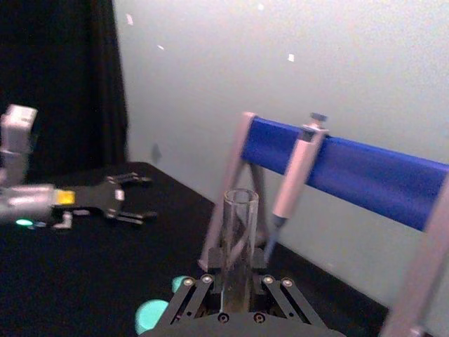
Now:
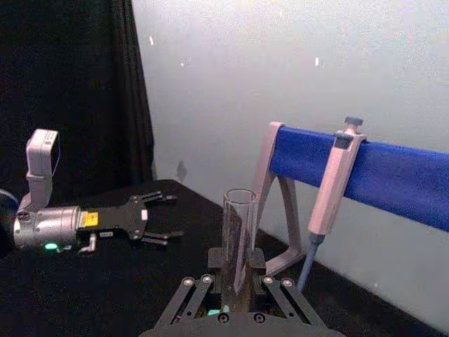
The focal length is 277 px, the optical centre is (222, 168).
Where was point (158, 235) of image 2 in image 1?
[133, 215]
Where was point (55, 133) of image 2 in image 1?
[33, 110]
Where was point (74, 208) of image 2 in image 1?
[50, 186]
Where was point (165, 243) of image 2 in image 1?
[140, 222]
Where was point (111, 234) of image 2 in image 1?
[87, 212]
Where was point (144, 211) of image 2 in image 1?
[119, 192]
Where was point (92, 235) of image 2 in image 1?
[67, 213]
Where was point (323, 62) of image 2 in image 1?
[295, 58]
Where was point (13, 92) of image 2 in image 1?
out of view
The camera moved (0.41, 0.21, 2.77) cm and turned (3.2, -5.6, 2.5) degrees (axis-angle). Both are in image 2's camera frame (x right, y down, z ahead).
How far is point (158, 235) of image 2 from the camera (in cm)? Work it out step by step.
Match in image 1: (133, 215)
Lens distortion: small
With the camera's turn undone = (133, 215) rotated by (-3.2, 5.6, -2.5) degrees = (164, 233)
Disparity in x = 164 - 158 = 6 px, too small to triangulate
Depth ≈ 40.6 cm
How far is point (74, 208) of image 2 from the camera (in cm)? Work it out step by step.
Match in image 1: (50, 186)
Lens distortion: small
With the camera's turn undone = (50, 186) rotated by (-3.2, 5.6, -2.5) degrees = (86, 207)
Disparity in x = 86 - 74 = 12 px
Pixels from centre = 86 - 222 = -136 px
Depth = (focal length · move right - pixels from centre · move ahead) / disparity = (277 · 0.41 - (-136) · 2.77) / 12 = (113.57 - (-376.72)) / 12 = 490.29 / 12 = 40.9 cm
